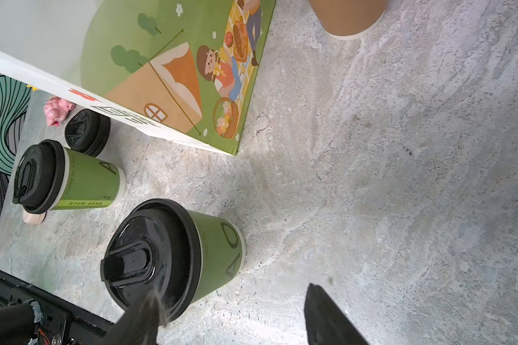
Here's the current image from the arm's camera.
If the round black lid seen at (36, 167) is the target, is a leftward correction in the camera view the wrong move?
no
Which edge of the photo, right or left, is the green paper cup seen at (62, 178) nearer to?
left
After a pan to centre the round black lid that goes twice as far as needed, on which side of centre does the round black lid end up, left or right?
right
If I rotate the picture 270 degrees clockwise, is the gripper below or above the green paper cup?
above
